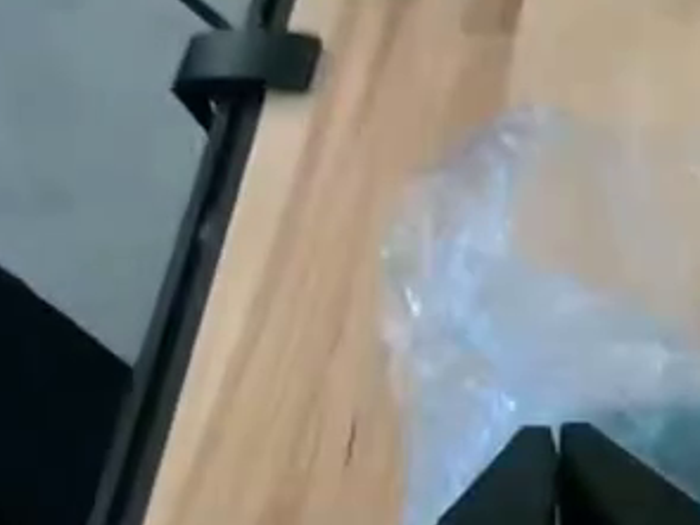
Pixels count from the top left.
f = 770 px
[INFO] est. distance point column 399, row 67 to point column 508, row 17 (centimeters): 4.7
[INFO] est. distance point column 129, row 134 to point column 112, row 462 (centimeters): 119.2
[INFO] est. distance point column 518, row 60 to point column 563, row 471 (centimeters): 23.7
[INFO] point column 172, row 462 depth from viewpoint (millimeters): 261
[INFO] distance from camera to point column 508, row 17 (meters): 0.306
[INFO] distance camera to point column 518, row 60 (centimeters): 29.5
